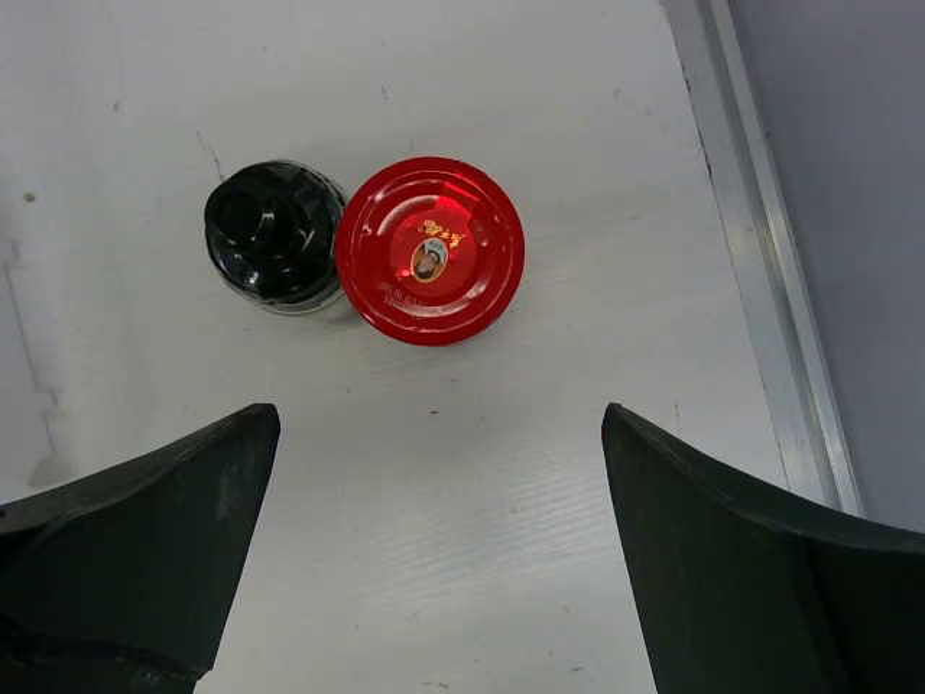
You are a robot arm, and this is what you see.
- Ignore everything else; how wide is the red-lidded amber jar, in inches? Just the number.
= 2.5
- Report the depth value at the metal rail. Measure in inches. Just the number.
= 13.7
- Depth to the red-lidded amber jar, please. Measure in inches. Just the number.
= 7.7
